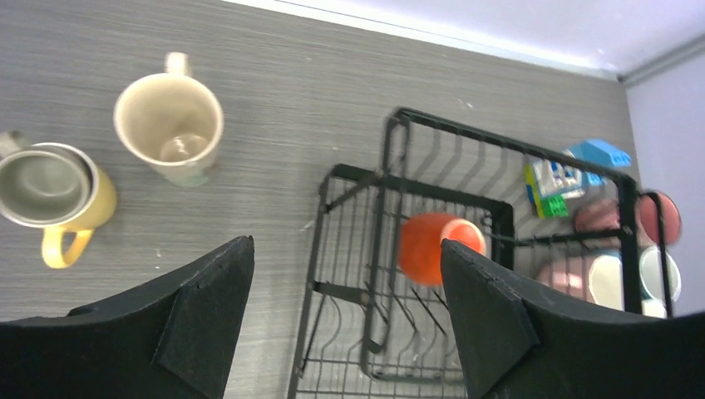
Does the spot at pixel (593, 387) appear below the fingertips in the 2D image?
yes
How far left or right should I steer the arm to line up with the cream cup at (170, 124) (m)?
left: 0.21 meters
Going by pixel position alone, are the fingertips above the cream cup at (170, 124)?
no
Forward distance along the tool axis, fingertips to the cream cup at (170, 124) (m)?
0.26 meters
